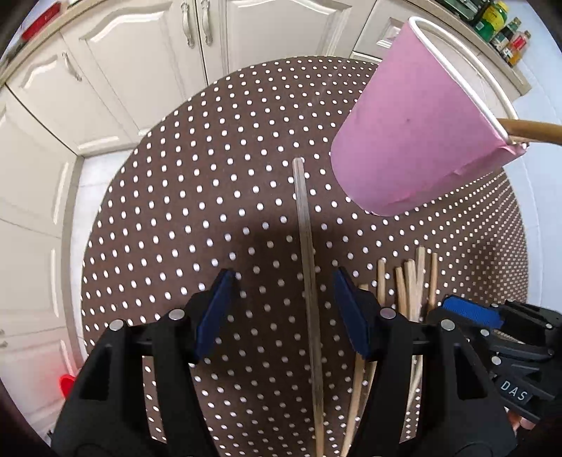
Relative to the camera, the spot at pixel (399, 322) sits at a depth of 68 millimeters.
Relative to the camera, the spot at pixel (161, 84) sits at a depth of 501 millimeters.
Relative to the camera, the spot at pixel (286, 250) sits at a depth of 129 millimeters.
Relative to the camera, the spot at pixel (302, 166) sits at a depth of 138 millimeters.
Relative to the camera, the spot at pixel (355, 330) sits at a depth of 79 millimeters.
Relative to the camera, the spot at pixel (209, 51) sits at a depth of 424 millimeters.
